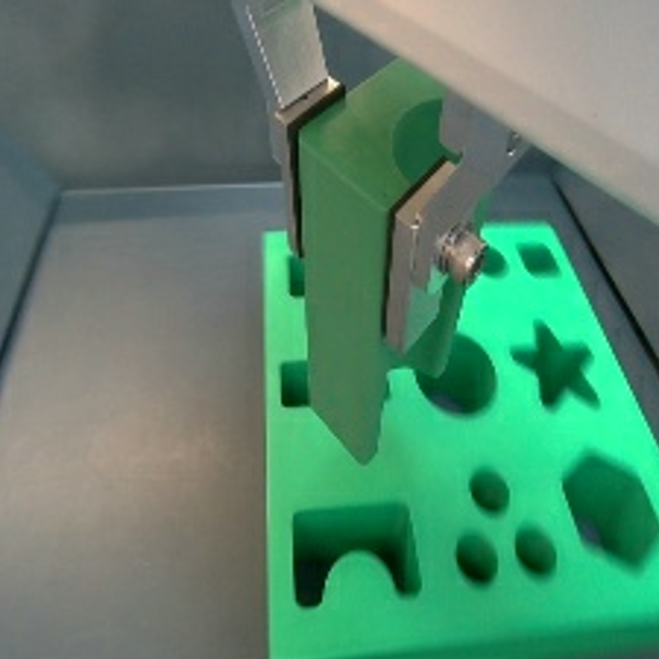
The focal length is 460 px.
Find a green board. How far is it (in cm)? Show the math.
Pixel: (516, 505)
Edges: (268, 465), (658, 449)
Apparent size = sqrt((658 - 268)**2 + (465 - 449)**2) = 390 px
True size ~ 22.6 cm
Depth = focal length * true size / apparent size = 460 * 22.6 / 390 = 26.7 cm
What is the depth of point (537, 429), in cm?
26.9
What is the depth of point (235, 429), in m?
0.318
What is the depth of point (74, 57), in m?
0.382
